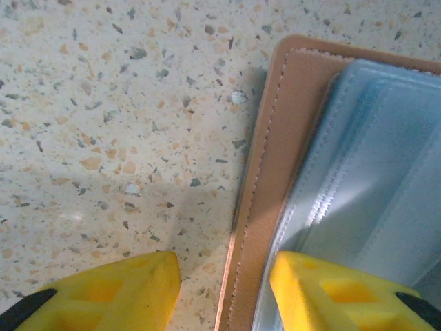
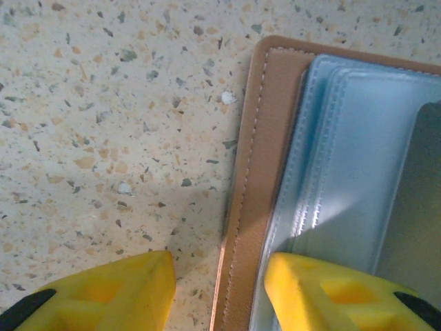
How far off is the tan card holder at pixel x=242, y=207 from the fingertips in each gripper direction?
It's 0.6 centimeters to the right, 2.4 centimeters up and 0.0 centimeters forward.
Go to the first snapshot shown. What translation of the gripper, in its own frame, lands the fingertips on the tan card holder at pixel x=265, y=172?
Move 1.2 centimeters to the right, 3.6 centimeters up and 0.1 centimeters forward.
